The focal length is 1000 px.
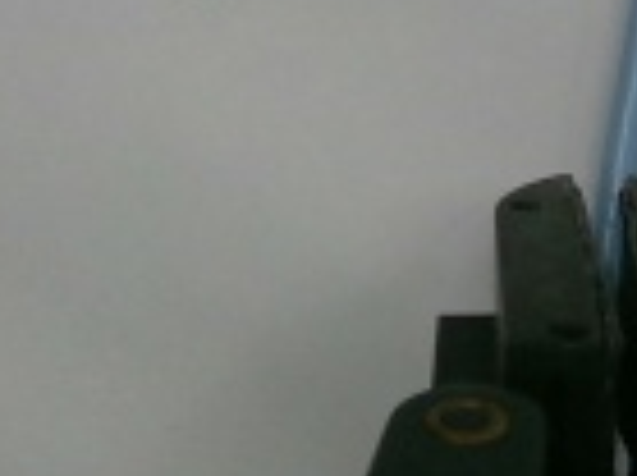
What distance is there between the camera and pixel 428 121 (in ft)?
0.388

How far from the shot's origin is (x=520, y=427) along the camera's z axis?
0.210 feet

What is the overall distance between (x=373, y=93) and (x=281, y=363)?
0.034m

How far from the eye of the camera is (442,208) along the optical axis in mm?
116

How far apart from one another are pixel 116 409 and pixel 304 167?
0.115 ft

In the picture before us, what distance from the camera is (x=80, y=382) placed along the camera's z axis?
124 millimetres

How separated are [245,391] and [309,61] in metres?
0.040

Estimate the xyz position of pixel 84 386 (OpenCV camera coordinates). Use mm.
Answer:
(-26, 17, 123)

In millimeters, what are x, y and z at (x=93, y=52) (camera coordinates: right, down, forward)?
(-28, -24, 133)

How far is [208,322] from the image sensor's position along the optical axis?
12.1 centimetres

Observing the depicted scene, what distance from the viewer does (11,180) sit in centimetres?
13.2

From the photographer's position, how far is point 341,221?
119 millimetres

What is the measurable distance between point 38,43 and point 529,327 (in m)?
0.087

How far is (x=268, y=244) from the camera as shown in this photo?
0.121 metres

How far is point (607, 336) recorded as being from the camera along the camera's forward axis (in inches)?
2.71

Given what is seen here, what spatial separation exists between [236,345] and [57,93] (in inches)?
1.59

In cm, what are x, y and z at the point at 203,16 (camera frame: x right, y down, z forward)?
(-1.4, -2.8, 12.9)

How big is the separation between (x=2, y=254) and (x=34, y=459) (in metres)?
0.025
